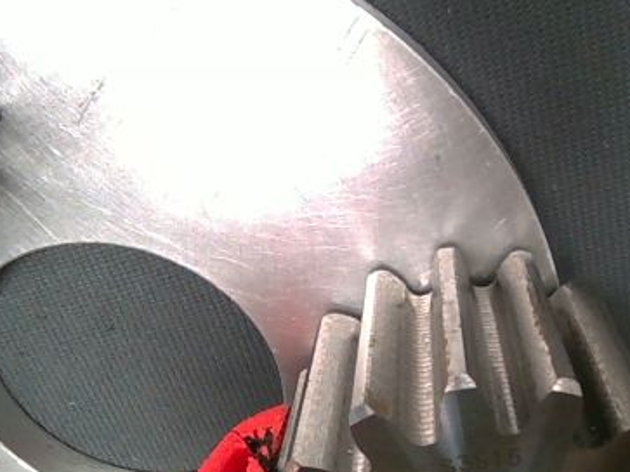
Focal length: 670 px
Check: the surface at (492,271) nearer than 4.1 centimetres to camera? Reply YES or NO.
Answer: NO
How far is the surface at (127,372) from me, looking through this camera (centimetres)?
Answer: The depth is 11.4 centimetres.
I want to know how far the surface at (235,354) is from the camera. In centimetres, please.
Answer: The depth is 10.9 centimetres.
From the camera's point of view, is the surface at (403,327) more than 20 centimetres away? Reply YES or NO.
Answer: NO
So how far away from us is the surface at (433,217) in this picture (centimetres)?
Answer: It's 8.7 centimetres away.
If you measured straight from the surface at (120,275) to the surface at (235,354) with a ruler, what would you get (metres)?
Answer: Roughly 0.021 metres.
